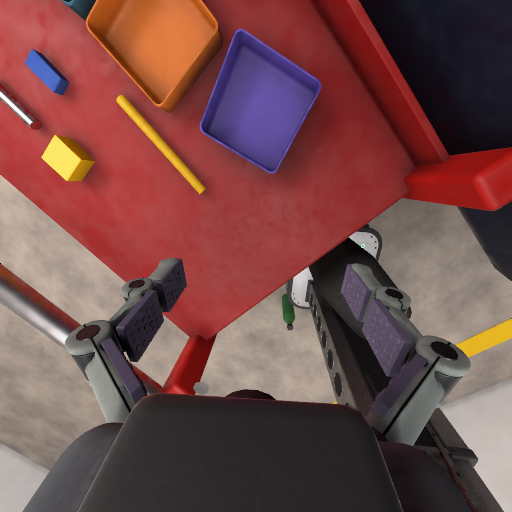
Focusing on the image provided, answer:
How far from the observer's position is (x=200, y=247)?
0.403 metres

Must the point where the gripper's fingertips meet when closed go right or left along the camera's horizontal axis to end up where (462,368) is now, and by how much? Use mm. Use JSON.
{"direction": "right", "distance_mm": 64}

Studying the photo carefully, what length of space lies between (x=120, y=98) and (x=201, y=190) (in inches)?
6.86

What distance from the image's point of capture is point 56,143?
1.078 feet

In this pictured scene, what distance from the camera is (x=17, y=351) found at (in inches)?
69.64

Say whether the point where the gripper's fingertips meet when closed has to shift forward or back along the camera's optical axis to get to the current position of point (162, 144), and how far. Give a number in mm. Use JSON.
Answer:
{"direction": "forward", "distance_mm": 191}

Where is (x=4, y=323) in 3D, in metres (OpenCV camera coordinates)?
(-2.032, 0.545, 1.666)

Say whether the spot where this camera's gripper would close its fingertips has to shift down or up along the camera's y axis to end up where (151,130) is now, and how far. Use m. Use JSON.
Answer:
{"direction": "up", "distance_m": 0.211}

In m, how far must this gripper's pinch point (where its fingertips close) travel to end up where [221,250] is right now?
0.273

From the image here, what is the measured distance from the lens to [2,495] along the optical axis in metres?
2.134

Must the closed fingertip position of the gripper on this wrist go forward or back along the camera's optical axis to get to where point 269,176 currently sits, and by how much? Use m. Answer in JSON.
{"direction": "forward", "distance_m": 0.209}

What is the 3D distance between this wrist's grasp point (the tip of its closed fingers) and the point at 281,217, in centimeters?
24.9

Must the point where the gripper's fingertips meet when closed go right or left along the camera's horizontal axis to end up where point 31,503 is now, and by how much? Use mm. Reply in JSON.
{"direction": "left", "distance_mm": 41}

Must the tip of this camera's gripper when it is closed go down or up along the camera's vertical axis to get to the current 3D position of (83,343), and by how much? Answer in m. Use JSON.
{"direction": "down", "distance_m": 0.020}

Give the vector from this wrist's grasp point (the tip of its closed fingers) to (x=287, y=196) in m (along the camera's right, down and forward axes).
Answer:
(0.050, -0.116, 0.218)

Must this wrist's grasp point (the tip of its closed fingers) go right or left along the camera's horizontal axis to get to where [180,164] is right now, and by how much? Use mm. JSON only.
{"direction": "left", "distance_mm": 129}

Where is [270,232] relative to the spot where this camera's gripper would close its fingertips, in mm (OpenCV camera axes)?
(22, -56, 242)

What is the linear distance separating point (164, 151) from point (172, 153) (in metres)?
0.012

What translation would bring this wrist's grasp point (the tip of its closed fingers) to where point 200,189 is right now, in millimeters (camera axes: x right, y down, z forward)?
(-99, -125, 210)
